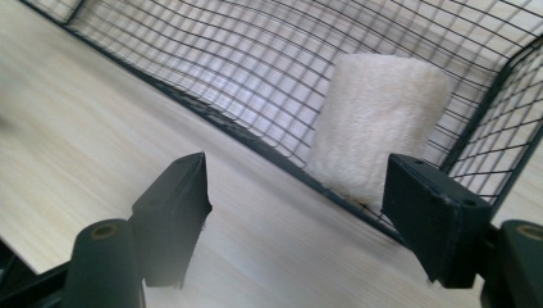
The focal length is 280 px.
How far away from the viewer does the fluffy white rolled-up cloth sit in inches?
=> 5.6 in.
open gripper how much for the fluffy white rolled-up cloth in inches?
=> 2.3 in.
